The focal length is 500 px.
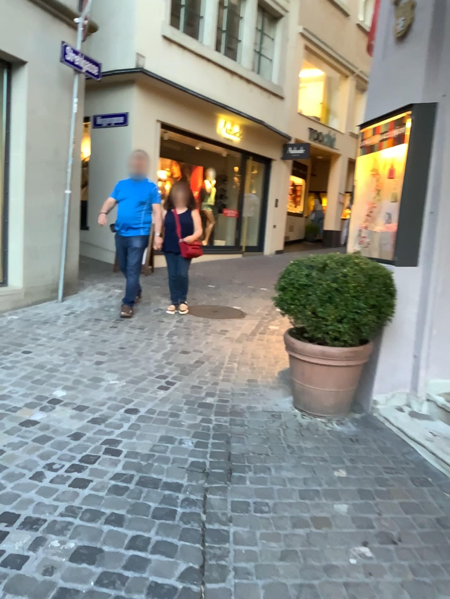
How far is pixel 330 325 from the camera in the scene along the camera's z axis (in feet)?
9.38

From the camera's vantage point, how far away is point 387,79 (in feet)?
10.7

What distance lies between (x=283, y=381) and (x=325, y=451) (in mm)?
1059

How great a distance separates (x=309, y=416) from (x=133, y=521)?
4.74 feet

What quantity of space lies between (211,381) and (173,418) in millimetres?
702

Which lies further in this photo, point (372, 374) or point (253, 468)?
point (372, 374)

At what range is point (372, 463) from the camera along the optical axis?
2.60 metres

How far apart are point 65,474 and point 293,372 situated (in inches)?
55.8

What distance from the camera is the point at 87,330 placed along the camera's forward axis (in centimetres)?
474

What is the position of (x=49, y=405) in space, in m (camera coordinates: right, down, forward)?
(-1.05, 0.67, 3.02)

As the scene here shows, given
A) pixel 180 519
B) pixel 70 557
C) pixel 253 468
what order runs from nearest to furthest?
pixel 70 557 < pixel 180 519 < pixel 253 468

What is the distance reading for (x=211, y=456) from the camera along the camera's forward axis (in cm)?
256

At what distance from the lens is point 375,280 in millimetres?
2949

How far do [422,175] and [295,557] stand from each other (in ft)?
7.43

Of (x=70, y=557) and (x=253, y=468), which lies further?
(x=253, y=468)

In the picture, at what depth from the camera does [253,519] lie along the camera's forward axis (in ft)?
6.78

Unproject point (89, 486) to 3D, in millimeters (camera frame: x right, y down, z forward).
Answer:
(-590, 847, 2195)

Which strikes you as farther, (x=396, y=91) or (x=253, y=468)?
(x=396, y=91)

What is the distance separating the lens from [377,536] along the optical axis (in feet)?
6.61

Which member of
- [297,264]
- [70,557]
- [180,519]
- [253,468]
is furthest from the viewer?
[297,264]

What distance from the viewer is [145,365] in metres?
3.89

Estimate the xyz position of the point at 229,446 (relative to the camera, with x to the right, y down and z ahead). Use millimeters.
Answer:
(30, 819, 2670)

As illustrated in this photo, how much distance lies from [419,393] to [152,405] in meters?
1.68
